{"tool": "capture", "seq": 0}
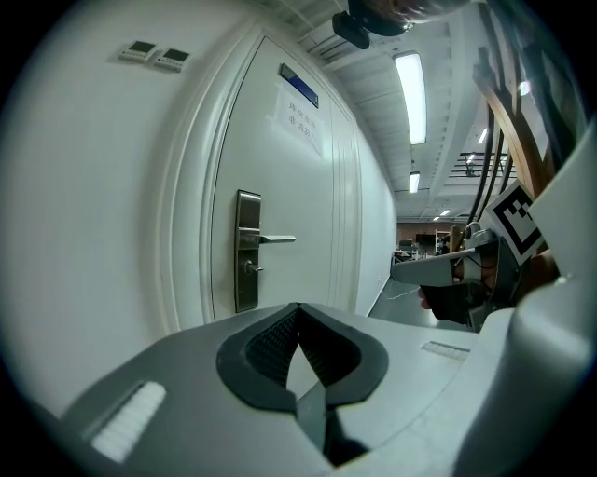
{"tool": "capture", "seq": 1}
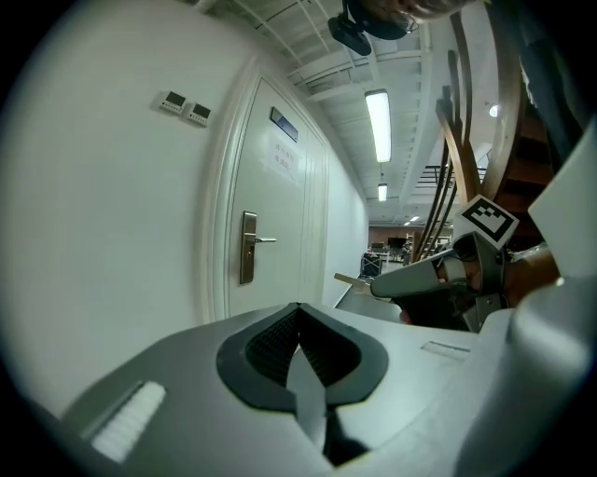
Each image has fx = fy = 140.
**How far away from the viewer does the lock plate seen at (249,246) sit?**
Approx. 0.62 m.

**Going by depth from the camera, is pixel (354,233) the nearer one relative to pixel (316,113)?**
No.

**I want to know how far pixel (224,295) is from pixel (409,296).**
Approx. 0.61 m.

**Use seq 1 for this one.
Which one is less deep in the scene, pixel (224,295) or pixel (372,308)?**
Pixel (224,295).

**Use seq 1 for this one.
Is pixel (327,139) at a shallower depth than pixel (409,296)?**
No.

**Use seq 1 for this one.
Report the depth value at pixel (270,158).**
Approx. 0.70 m.

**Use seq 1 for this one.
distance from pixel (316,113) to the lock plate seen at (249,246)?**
Approx. 1.45 m.

